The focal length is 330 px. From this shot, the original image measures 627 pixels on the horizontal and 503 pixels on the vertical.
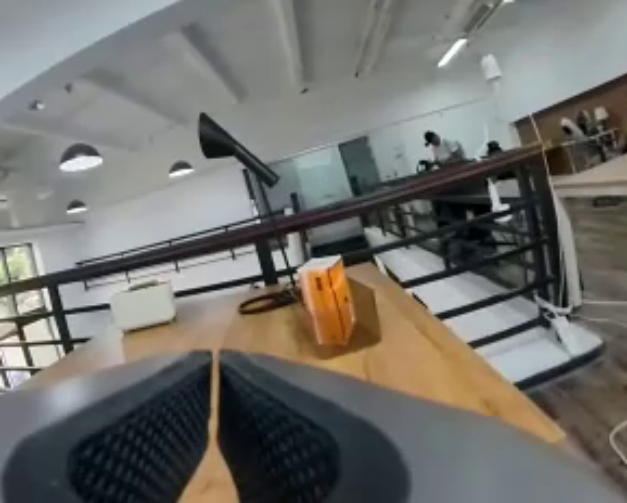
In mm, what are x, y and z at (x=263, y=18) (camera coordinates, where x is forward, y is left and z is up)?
(3964, 542, 3306)

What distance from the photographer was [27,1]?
3.868 feet

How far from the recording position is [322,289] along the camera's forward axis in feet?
2.17

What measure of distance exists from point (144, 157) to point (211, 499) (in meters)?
7.21

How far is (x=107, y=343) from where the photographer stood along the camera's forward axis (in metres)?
0.92

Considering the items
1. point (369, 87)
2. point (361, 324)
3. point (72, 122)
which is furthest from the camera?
point (369, 87)

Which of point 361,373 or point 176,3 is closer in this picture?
point 361,373

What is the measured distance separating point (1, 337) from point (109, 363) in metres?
1.12

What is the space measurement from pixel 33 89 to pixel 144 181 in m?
5.35

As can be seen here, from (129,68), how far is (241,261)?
425.2 centimetres

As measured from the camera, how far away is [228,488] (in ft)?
1.13

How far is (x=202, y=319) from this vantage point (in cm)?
103.3

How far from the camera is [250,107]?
21.235 ft

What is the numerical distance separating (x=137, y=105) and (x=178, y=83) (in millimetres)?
840

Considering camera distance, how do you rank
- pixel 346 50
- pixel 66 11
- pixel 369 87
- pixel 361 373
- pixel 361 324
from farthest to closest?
1. pixel 369 87
2. pixel 346 50
3. pixel 66 11
4. pixel 361 324
5. pixel 361 373

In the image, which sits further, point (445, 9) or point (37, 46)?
point (445, 9)

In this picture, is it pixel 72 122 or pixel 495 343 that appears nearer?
pixel 495 343

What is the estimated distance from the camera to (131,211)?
251.17 inches

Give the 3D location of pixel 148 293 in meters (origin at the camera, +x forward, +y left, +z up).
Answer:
(1.007, 0.535, -0.157)

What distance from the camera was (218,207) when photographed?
256.74 inches

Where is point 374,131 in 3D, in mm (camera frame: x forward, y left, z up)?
(6486, -1291, 2354)

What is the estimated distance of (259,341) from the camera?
784 mm

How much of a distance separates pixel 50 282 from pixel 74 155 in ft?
7.51
